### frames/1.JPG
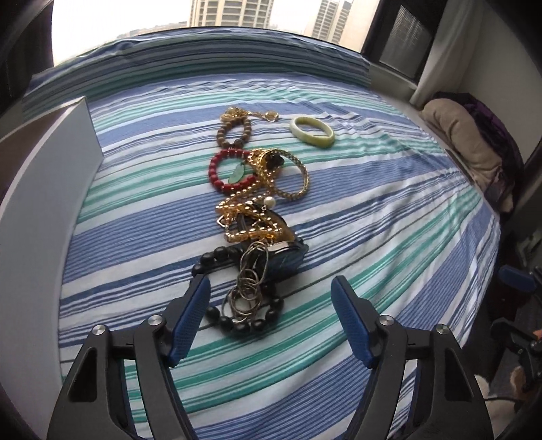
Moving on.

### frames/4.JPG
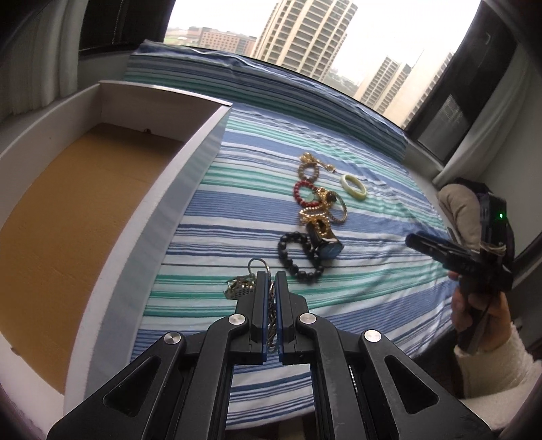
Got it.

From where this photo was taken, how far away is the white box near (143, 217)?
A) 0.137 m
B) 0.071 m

A

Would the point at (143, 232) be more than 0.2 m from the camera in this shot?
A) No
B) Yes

A

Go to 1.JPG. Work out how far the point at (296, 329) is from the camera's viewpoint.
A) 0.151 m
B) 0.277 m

A

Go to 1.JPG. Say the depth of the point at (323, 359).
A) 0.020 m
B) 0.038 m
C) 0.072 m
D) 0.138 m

D

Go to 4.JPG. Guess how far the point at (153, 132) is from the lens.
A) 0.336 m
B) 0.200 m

A

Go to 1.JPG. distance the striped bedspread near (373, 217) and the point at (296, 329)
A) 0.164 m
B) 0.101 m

A

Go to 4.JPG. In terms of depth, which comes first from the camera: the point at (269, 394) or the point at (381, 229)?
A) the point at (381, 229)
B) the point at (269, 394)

B

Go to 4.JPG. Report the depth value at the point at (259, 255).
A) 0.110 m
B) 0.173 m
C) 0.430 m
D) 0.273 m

D

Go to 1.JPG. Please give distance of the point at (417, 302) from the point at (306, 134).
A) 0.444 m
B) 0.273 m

B

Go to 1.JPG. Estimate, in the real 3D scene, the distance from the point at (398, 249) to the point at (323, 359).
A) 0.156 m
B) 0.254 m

A

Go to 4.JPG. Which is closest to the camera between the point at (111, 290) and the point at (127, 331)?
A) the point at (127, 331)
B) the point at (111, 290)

B

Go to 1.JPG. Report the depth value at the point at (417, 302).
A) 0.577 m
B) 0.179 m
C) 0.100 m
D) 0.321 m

B

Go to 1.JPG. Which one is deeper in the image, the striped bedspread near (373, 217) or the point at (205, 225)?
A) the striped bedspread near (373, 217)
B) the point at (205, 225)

A

